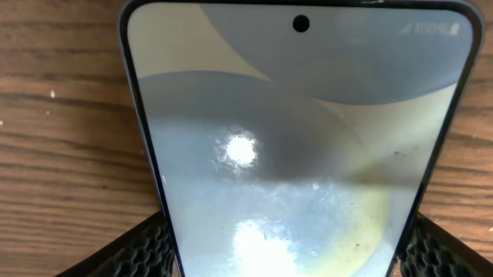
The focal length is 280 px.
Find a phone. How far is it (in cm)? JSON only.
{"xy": [297, 87], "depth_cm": 6.5}
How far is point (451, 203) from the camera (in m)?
0.094
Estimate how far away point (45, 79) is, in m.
0.071
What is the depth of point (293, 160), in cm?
7.5
